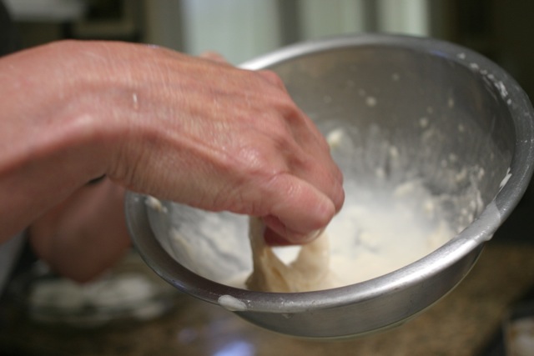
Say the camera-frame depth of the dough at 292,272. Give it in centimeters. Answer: 58.1 centimeters.
